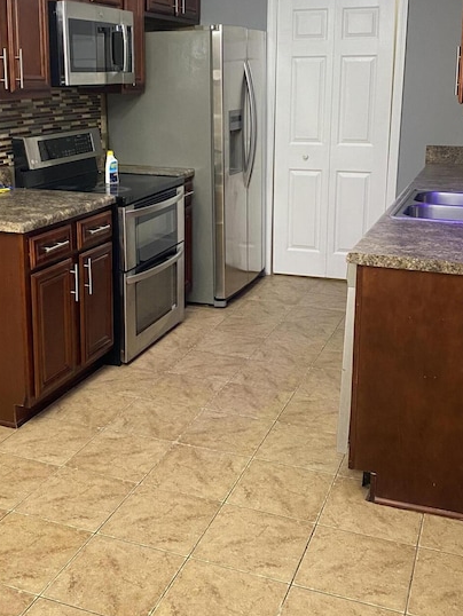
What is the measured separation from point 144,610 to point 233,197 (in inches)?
117

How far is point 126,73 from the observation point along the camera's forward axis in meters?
4.14

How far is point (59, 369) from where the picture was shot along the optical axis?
332cm

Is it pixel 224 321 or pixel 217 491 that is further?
pixel 224 321

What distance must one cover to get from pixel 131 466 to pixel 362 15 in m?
3.42

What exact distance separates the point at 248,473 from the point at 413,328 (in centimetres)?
84

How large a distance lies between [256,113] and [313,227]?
3.07 feet

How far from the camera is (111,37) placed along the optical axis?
12.7ft

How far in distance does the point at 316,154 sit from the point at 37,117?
2.04 m

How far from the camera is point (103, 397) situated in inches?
137

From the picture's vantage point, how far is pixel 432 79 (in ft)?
16.0

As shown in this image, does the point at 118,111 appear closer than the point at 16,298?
No

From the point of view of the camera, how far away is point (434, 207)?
366cm

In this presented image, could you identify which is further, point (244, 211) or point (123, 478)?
point (244, 211)

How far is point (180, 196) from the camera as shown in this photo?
14.0 ft

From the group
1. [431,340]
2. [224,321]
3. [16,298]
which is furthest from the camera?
[224,321]

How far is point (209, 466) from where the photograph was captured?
9.63 ft

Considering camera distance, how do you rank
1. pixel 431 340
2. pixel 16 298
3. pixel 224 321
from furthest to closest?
pixel 224 321 > pixel 16 298 > pixel 431 340

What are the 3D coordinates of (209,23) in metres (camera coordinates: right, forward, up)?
(-0.15, 5.23, 1.96)

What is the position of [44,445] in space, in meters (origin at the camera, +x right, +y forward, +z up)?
(-0.73, 3.05, -0.54)

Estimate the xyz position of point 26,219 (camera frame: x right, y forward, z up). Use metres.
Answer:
(-0.80, 2.98, 0.35)

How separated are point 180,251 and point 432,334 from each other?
2.08 meters

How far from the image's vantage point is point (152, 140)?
4.60 meters
